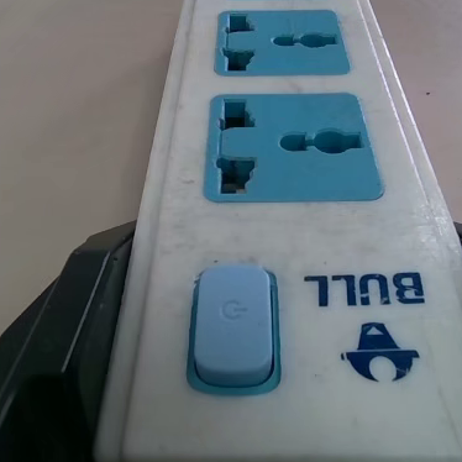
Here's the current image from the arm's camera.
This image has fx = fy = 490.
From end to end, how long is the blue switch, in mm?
19 mm

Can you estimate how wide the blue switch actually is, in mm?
13 mm

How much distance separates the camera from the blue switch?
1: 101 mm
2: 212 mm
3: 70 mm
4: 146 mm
3

